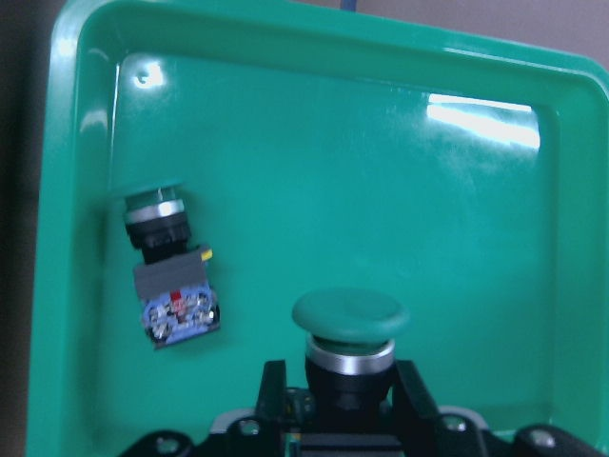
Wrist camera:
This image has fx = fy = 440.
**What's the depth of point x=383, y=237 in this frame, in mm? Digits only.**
269

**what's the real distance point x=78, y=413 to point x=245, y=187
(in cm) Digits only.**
14.0

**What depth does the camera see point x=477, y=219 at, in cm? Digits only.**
28.6

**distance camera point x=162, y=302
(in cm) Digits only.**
21.0

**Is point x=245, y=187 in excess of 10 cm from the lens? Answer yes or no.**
yes

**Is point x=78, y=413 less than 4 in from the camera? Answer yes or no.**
no

